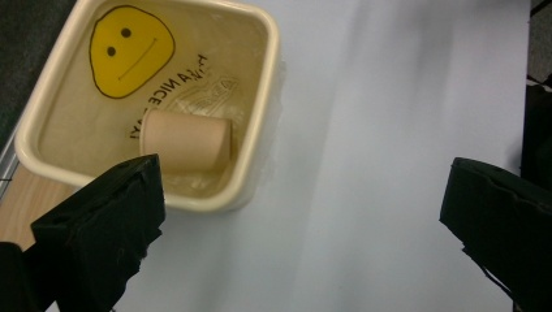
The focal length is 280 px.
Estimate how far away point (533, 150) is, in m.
0.316
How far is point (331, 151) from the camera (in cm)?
33.5
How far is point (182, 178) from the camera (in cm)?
29.5
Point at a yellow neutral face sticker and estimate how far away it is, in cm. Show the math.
Pixel: (133, 42)
Edges: (94, 80), (156, 17)
Span in the image = sqrt((156 - 94)^2 + (80 - 17)^2) = 88 px
True span: about 7.5 cm
Depth = focal length * true span / span in the image = 280 * 7.5 / 88 = 23.9 cm
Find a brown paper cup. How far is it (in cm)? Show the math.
Pixel: (185, 137)
Edges: (141, 138), (230, 150)
Span in the image = sqrt((230 - 141)^2 + (150 - 138)^2) = 90 px
True span: about 8.3 cm
Depth = focal length * true span / span in the image = 280 * 8.3 / 90 = 25.8 cm
